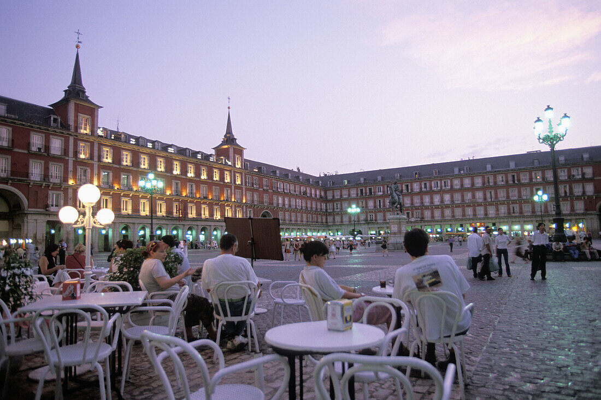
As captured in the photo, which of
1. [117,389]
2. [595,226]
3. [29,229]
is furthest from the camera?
[595,226]

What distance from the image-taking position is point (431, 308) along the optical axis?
3.02m

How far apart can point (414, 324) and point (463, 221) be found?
59655mm

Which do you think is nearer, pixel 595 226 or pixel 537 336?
pixel 537 336

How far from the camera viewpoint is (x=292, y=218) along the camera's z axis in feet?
193

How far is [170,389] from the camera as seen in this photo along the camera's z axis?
1.79 meters

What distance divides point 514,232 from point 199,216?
43.2 metres

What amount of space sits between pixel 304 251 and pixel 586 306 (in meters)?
5.23

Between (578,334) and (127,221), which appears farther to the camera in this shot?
(127,221)

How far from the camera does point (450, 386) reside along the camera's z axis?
4.70ft

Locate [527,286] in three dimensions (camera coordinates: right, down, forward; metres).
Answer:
(4.99, 1.90, 8.35)

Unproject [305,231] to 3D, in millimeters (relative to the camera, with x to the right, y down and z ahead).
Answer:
(847, 5080, 62000)

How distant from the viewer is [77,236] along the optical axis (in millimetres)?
30703

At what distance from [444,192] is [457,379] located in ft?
197

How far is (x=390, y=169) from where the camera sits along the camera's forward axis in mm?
65812

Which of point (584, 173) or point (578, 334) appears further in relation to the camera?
point (584, 173)

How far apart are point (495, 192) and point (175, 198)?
44716 millimetres

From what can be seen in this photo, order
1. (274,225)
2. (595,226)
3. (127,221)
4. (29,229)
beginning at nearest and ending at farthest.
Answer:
(274,225), (29,229), (127,221), (595,226)

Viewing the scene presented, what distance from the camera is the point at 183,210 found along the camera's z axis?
41.3 meters

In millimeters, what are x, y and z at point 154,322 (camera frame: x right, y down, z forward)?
(-1895, 1587, 4930)

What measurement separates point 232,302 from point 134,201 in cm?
3572

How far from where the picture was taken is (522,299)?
6.77 meters

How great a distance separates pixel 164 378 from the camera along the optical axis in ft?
5.88
